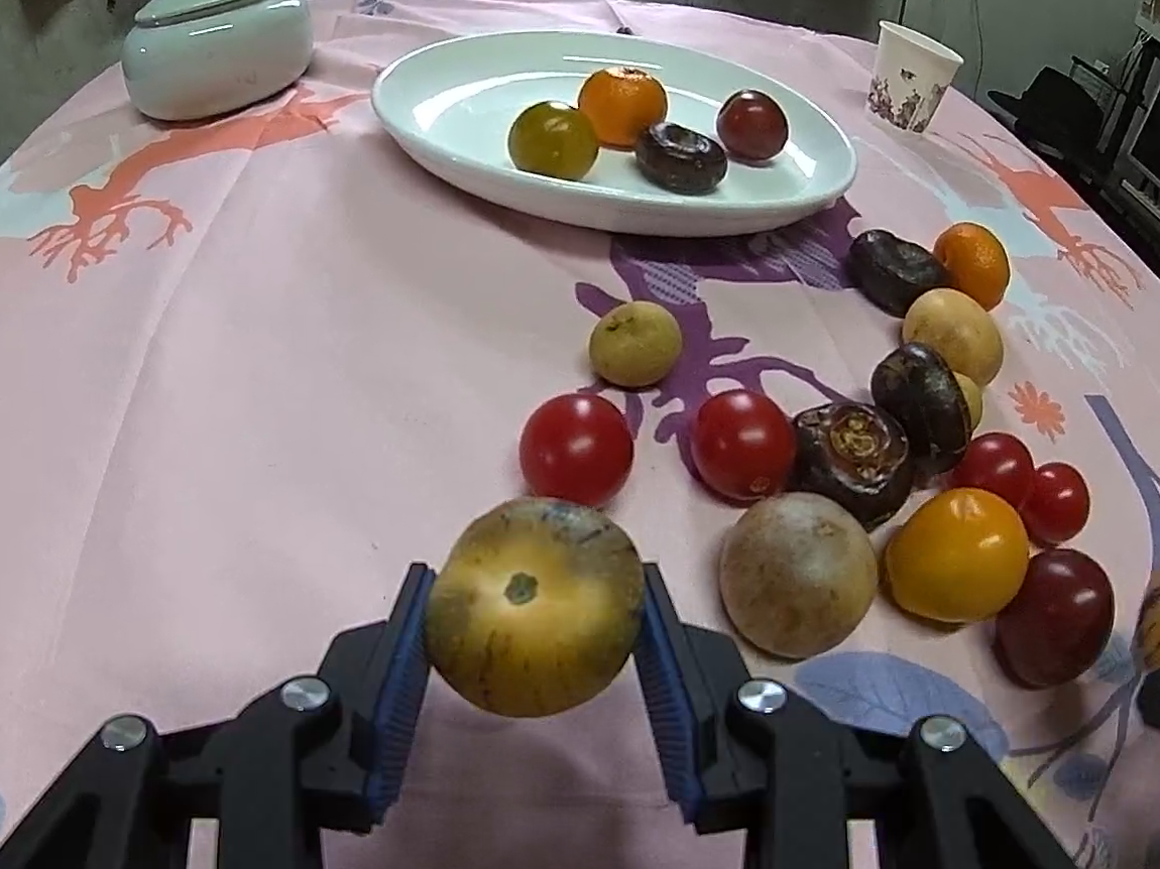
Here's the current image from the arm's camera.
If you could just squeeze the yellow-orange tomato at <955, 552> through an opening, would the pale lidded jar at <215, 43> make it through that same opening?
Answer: no
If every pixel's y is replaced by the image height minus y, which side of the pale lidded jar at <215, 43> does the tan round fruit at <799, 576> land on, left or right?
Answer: right
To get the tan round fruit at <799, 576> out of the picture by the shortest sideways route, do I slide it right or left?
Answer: right
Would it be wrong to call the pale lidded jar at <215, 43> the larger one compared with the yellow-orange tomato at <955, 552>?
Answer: no
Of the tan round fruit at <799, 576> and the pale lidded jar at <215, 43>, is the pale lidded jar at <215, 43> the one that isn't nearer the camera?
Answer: yes
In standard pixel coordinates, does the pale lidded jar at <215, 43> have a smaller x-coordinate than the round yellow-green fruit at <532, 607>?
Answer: yes
